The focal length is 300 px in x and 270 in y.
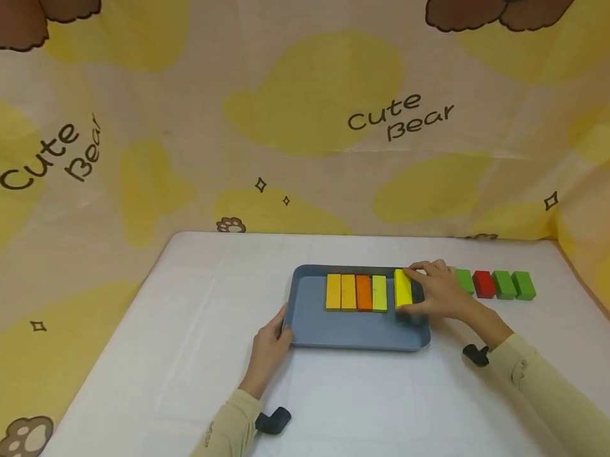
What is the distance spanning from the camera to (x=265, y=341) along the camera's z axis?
52.6 centimetres

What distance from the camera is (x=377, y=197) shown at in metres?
0.658

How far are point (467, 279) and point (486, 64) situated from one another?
44.5 cm

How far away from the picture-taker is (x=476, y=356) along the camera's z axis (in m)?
0.470

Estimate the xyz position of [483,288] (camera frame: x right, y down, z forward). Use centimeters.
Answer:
(37.3, 14.0, 59.1)

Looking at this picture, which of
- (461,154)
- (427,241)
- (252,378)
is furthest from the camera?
(427,241)

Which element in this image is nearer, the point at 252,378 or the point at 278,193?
the point at 252,378

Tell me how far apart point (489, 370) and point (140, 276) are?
28.07 inches

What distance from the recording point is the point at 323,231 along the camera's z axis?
77.5 centimetres

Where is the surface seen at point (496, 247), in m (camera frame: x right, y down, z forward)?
(0.464, 0.052, 0.685)

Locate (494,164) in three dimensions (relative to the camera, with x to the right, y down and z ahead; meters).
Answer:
(0.369, -0.138, 0.548)

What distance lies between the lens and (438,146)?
0.545 meters

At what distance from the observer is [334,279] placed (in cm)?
65.7

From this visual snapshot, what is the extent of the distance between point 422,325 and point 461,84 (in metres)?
0.485

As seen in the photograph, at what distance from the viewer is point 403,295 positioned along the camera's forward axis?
22.01 inches

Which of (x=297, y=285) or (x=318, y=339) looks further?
(x=297, y=285)

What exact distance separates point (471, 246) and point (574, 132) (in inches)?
12.80

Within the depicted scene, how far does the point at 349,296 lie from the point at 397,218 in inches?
9.28

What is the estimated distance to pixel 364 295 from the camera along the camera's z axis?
0.616m

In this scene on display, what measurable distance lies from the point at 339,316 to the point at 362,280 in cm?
10.2

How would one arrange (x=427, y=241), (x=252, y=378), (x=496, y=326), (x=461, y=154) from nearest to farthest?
(x=496, y=326)
(x=252, y=378)
(x=461, y=154)
(x=427, y=241)

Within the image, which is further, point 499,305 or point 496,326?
point 499,305

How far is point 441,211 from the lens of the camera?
64.8 cm
